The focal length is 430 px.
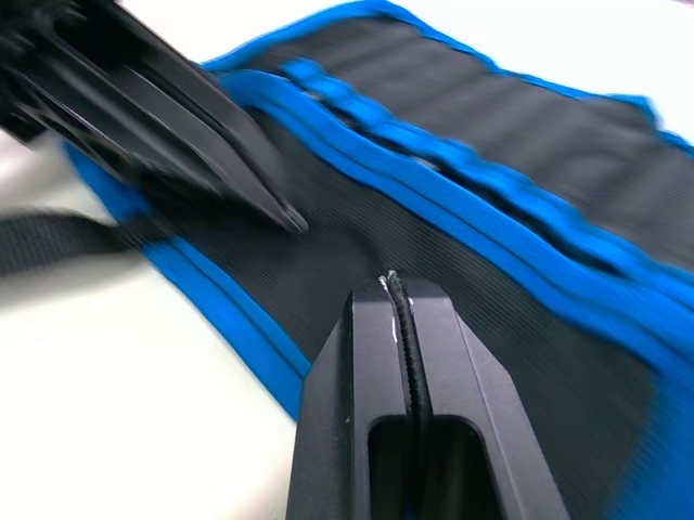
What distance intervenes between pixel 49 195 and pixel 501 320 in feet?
0.43

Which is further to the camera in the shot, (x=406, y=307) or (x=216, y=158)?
(x=216, y=158)

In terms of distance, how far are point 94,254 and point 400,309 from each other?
84mm

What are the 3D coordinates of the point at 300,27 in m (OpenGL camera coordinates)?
(-0.021, 0.109, -0.199)

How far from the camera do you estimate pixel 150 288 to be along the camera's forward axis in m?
0.11

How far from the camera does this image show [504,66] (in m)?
0.20

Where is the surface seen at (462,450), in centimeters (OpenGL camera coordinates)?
(1.5, -2.5, -5.7)

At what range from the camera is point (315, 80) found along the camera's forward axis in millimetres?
165

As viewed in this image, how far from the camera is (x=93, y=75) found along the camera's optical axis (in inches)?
4.10

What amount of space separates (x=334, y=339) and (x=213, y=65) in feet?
0.47

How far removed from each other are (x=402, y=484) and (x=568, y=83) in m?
0.20

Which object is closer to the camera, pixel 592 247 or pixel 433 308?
pixel 433 308

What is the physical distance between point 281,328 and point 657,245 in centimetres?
10.7

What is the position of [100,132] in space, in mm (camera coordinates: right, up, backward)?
(-59, 30, -101)

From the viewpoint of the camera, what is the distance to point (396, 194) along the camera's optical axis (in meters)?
0.12

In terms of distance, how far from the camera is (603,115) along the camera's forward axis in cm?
17.7

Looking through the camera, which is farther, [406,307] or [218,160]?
[218,160]

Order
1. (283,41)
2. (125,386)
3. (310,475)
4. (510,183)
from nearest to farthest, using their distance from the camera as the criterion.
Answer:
(310,475), (125,386), (510,183), (283,41)

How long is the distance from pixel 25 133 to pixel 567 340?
150 mm

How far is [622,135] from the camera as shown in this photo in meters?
0.17

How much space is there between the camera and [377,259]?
115 millimetres

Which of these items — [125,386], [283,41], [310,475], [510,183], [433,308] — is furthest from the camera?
[283,41]

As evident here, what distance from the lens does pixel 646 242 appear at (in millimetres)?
120
